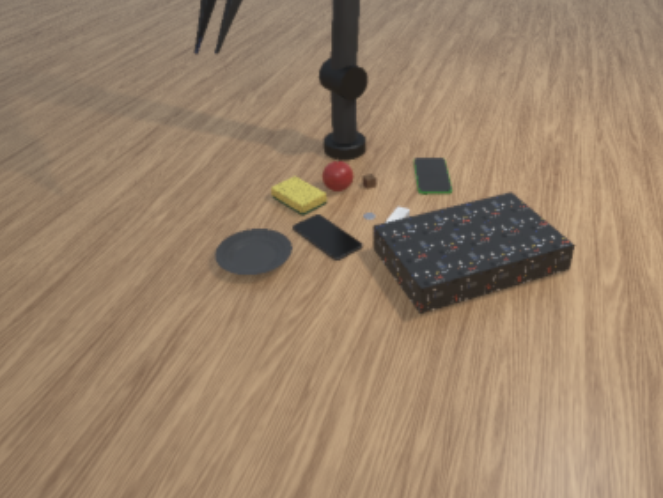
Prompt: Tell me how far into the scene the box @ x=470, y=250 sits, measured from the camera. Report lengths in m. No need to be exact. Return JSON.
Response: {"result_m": 1.1}

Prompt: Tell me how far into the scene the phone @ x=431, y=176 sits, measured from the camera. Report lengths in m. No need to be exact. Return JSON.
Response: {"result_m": 1.3}

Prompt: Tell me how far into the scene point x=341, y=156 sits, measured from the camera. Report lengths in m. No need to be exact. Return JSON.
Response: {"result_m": 1.4}

